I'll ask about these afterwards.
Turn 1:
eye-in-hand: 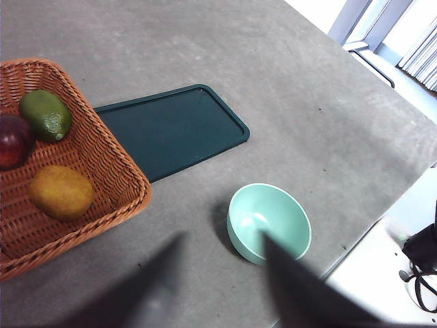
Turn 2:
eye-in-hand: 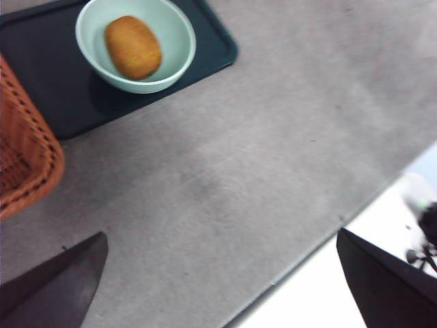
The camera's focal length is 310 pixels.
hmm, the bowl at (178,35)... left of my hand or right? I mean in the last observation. Left!
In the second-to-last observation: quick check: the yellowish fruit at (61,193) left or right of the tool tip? Going by the photo, left.
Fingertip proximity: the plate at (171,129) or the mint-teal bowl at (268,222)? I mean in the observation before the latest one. It's the mint-teal bowl.
